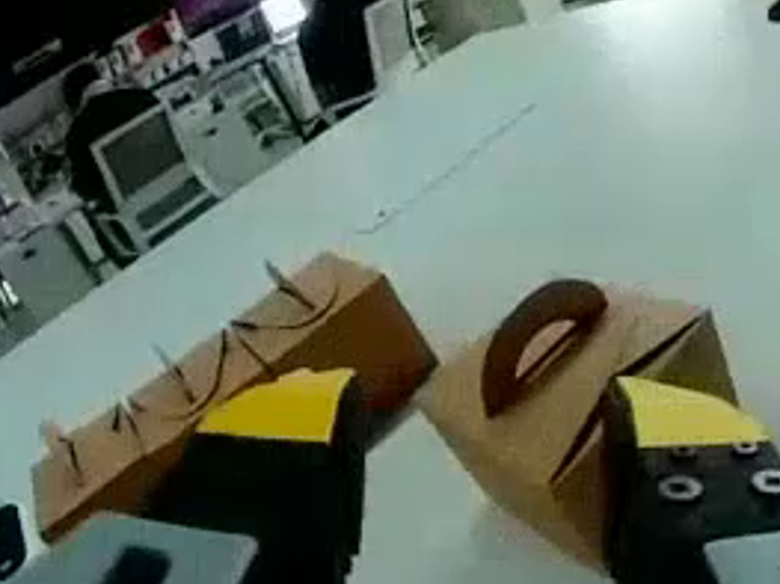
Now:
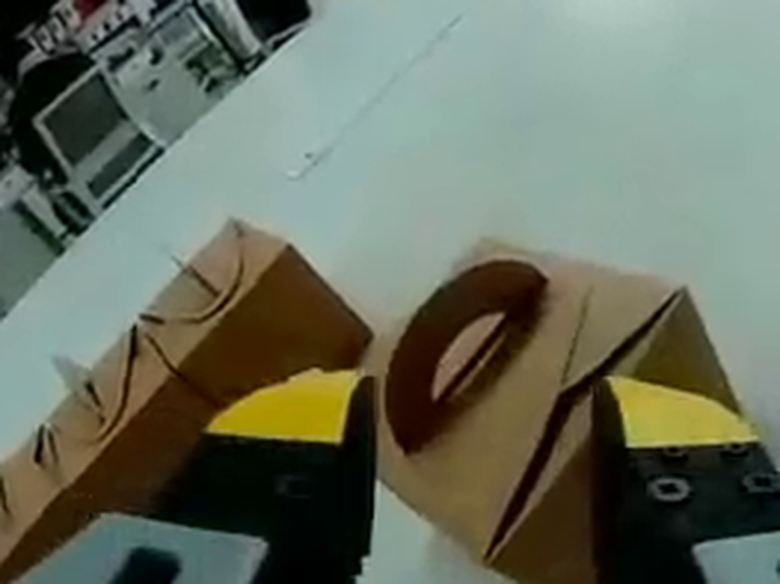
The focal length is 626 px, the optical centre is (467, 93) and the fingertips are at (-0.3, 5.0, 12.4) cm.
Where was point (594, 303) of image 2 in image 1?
[642, 323]
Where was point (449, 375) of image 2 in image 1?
[530, 360]
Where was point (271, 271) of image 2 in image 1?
[364, 294]
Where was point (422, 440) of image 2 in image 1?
[506, 406]
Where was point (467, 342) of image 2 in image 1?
[545, 337]
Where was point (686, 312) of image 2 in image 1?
[707, 330]
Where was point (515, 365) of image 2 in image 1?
[577, 361]
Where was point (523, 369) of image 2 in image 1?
[582, 364]
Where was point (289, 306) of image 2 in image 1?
[371, 328]
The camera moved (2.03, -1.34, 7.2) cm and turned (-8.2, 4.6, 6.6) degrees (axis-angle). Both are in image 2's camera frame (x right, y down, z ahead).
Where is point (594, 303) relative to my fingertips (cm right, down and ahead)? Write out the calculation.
In image 1: (642, 323)
Lens distortion: large, but it mostly cancels out here
With the camera's turn undone = (642, 323) rotated by (8.2, -4.6, -6.6) degrees = (602, 205)
Parallax in y = 205 − 303 = -98 px
Pixels from centre = 205 − 93 = 112 px
Depth = (focal length × move down − pixels from centre × move ahead) / parallax = (626 × (-1.34) − 112 × 7.2) / (-98) = (-838.84 − 806.4) / (-98) = -1645.24 / (-98) = 16.8 cm
Right of the camera ≈ 3.6 cm
Down from the camera ≈ 5.9 cm
From the fingertips = (right, down, depth) − fingertips = (3.6, 5.9, 16.8) − (-0.3, 5.0, 12.4) = (3.9, 0.9, 4.4) cm
Between the fingers? no
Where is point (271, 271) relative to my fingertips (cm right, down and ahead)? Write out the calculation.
In image 1: (364, 294)
Lens distortion: too large to triangulate
Estimated depth ≈ 31.3 cm
Right of the camera ≈ -10.5 cm
Down from the camera ≈ 9.5 cm
From the fingertips = (right, down, depth) − fingertips = (-10.5, 9.5, 31.3) − (-0.3, 5.0, 12.4) = (-10.2, 4.5, 18.9) cm
Between the fingers? no
